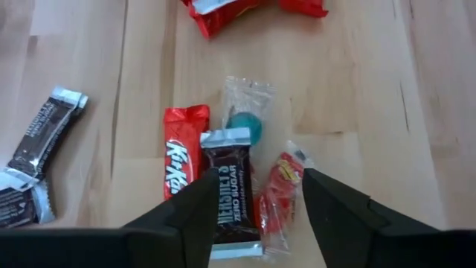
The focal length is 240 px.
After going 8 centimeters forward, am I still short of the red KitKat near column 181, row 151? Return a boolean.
False

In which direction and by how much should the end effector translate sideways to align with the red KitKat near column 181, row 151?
Left 1.9 inches.

